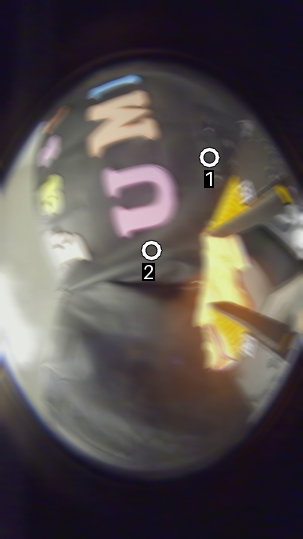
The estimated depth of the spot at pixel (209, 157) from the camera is 0.44 m.
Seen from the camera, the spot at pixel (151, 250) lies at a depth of 0.73 m.
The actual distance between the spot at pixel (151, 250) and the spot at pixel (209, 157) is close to 0.59 m.
